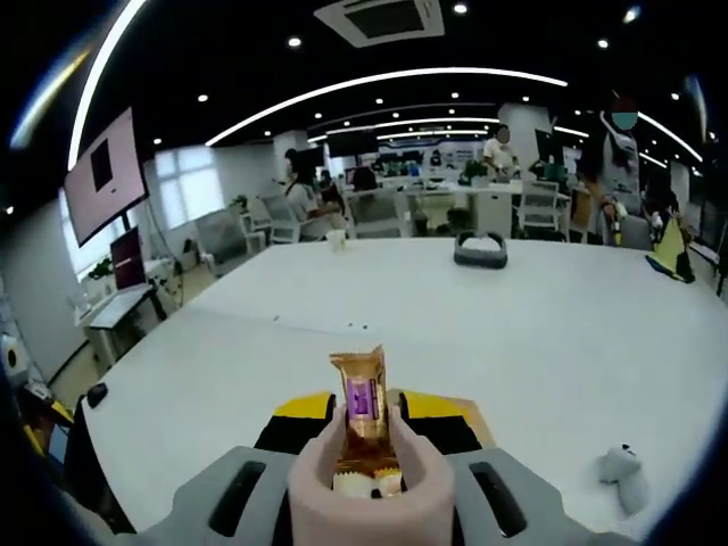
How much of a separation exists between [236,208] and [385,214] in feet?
5.54

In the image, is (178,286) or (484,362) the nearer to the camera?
(484,362)

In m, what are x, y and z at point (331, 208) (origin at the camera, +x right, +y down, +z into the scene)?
(-0.366, -0.746, 2.367)

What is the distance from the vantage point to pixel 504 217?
225.5cm

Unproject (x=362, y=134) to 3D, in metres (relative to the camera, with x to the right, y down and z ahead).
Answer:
(-0.063, -1.781, 2.539)

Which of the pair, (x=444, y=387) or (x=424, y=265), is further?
(x=424, y=265)

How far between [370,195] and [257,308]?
1.46 meters

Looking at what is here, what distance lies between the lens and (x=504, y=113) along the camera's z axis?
3.71 m

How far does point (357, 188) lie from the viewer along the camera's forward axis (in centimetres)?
190.4

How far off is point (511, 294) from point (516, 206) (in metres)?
2.26

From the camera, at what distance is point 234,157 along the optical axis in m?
4.68

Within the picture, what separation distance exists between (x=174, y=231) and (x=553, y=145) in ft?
22.20

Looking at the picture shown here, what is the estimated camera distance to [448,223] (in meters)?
3.42

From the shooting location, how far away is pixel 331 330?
495 mm

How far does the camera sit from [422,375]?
354 mm

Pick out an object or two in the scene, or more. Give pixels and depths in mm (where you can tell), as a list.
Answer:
- wrapped snack bar (362, 412)
- grey soft toy (623, 474)
- white table (569, 330): 356 mm

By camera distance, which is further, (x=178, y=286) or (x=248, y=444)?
(x=178, y=286)

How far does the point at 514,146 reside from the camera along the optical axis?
12.456 ft
